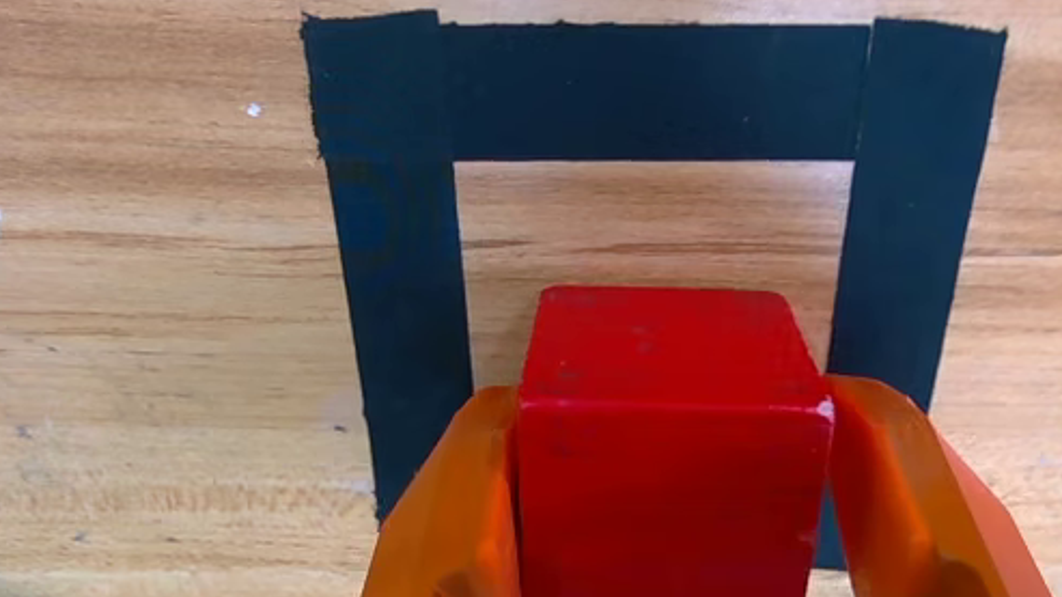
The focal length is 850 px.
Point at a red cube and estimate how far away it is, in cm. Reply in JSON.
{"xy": [671, 447], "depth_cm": 10.6}
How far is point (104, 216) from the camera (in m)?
0.135
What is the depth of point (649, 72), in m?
0.125
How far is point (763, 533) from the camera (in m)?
0.111
